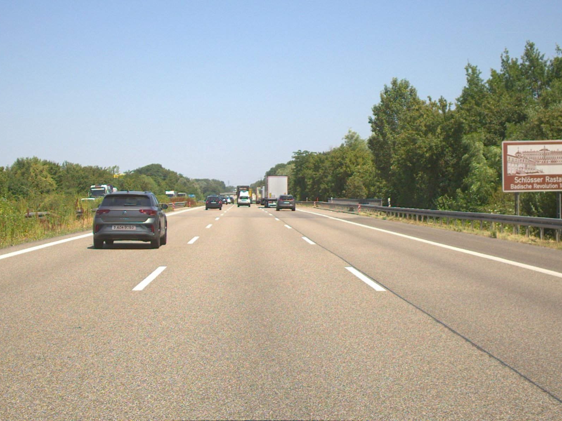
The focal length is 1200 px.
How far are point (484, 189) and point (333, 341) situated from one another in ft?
169

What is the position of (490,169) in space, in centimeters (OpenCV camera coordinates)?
(1111, -214, 6404)

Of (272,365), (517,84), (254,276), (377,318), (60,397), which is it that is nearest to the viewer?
(60,397)

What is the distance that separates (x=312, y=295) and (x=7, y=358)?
7.32 m

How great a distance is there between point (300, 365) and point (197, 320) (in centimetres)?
358

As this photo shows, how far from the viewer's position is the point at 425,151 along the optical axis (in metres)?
75.4

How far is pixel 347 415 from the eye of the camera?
27.1ft

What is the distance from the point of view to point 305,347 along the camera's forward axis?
1176 cm

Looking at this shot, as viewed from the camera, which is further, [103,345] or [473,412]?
[103,345]

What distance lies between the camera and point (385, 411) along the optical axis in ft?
27.5

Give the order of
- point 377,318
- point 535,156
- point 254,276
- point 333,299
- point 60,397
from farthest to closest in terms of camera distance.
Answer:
point 535,156, point 254,276, point 333,299, point 377,318, point 60,397

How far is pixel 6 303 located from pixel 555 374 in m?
8.44

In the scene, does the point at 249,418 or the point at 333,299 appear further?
the point at 333,299

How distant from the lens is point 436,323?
1397cm

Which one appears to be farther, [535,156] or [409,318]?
[535,156]

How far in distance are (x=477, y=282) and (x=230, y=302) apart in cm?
538

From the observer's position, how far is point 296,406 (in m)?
8.60

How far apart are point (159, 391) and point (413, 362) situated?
2.73 m

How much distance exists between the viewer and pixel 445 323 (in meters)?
14.0

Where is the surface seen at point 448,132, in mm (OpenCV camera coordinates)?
(10886, -5072, 78482)

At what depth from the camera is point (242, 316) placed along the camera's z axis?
14.6 metres

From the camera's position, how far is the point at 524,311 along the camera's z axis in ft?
52.5

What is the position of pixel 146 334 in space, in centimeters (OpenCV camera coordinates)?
(-143, 131, 1276)
